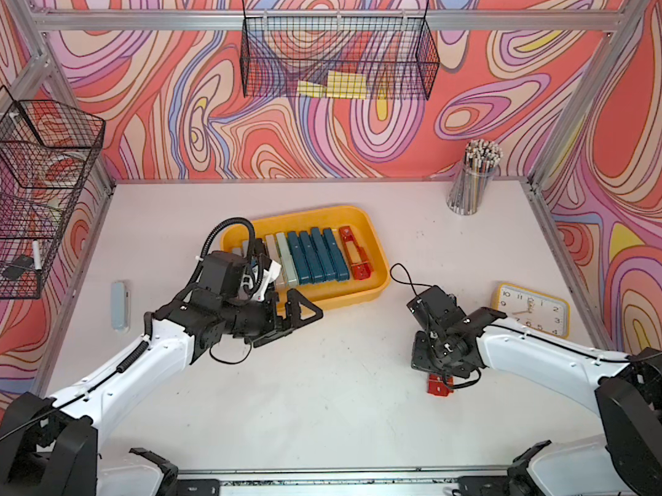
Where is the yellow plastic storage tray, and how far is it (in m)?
(369, 224), 1.057 m
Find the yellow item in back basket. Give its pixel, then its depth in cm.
(336, 80), 92.5 cm
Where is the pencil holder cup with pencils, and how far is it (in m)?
(482, 157), 1.026 m
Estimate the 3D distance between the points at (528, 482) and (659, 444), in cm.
27.9
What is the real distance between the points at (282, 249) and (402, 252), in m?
0.298
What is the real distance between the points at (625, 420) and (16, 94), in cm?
105.0
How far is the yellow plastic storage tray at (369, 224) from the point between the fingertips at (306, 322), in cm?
34.1
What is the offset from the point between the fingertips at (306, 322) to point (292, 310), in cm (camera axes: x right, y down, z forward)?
-2.3, -3.8, -9.2
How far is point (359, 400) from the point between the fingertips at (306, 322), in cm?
20.1
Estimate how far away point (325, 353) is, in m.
0.922
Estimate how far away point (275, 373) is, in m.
0.897
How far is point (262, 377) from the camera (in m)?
0.894
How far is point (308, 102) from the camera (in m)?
1.098
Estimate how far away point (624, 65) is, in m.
0.945
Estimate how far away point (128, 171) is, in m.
1.239
